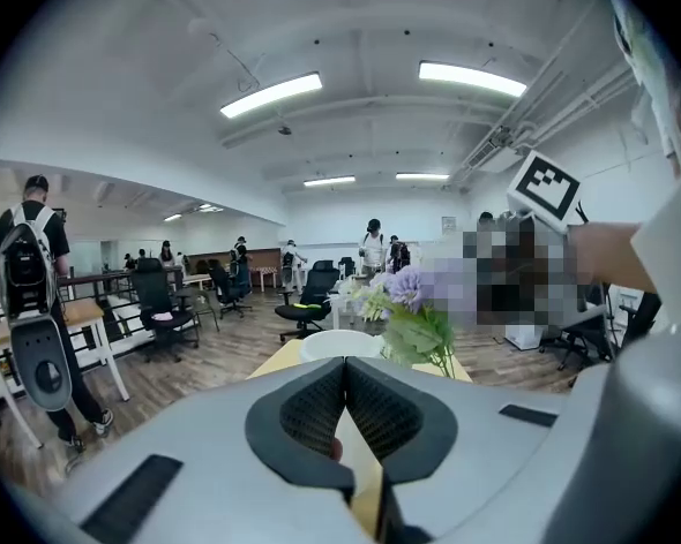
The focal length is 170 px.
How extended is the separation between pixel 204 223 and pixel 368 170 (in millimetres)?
6737

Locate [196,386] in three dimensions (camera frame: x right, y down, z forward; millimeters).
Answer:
(-1358, 1085, 1199)

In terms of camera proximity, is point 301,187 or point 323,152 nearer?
point 323,152

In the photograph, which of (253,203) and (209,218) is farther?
(209,218)

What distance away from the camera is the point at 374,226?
278.5 centimetres

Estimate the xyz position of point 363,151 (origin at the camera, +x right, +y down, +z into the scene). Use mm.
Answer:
(560, -3028, 3871)

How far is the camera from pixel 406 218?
538.2 cm

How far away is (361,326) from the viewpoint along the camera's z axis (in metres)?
2.83

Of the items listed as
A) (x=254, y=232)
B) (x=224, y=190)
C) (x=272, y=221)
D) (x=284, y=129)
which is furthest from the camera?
(x=254, y=232)

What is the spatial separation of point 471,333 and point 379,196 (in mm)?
4802

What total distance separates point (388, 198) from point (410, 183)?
34.88 inches

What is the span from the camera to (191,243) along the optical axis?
20.235ft

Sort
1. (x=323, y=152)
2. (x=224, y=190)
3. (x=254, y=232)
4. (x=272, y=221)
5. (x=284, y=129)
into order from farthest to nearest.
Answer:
(x=254, y=232) → (x=272, y=221) → (x=323, y=152) → (x=224, y=190) → (x=284, y=129)

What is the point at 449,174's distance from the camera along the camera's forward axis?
377.4 centimetres

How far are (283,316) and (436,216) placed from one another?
5.54 metres

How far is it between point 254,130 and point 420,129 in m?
3.45

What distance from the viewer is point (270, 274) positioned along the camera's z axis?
21.485 feet

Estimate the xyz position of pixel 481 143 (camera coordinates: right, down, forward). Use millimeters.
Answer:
(2758, -2527, 2393)

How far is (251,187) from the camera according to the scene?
13.431 ft

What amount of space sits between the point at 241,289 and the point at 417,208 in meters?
5.56

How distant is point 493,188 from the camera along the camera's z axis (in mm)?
3543

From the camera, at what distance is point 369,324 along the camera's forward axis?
2921 mm

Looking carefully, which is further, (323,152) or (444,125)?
(323,152)
